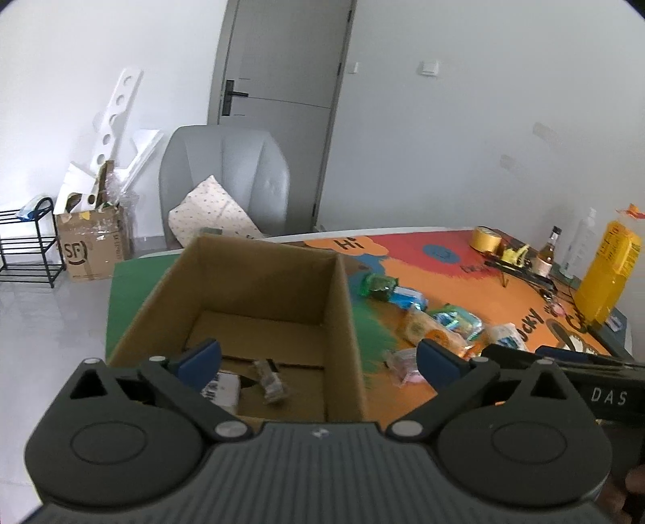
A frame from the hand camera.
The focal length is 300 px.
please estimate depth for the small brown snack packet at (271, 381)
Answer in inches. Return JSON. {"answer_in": 9.8}
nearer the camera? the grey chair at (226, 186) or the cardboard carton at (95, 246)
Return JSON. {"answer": "grey chair"}
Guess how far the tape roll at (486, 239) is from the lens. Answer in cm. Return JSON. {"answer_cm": 69.0}
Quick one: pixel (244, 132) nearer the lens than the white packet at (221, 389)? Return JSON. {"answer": false}
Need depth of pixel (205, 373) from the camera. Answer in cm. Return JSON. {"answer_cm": 11.6}
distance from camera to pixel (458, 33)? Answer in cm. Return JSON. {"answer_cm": 96.6}
